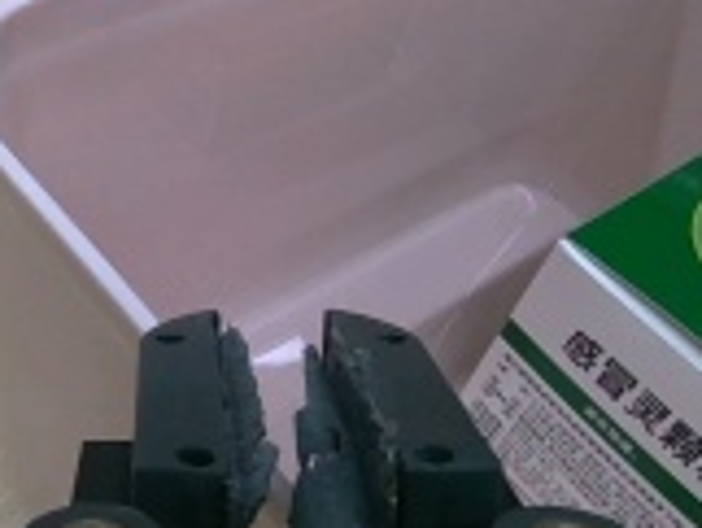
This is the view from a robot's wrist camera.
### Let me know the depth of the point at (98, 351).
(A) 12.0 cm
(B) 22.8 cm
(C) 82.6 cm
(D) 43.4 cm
(A)

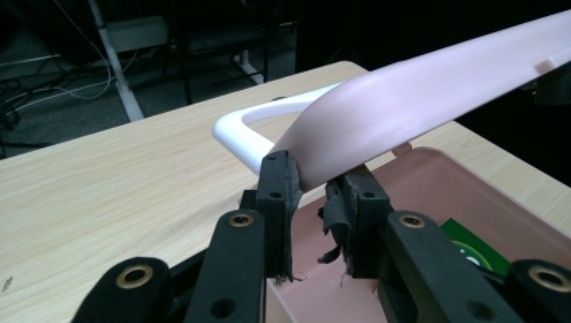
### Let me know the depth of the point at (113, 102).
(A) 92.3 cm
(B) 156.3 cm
(B)

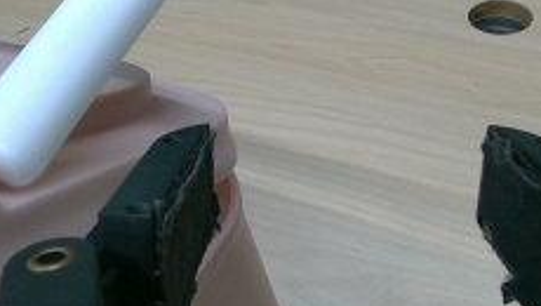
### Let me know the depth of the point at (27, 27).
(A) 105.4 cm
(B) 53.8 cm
(B)

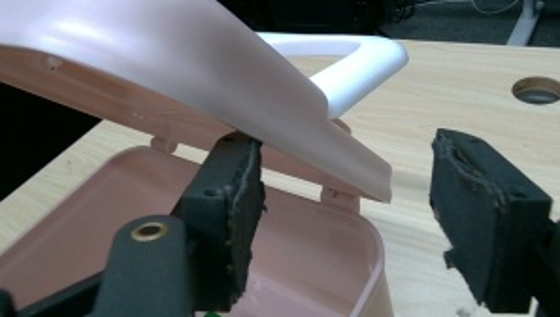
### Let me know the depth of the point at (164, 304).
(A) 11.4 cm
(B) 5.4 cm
(B)

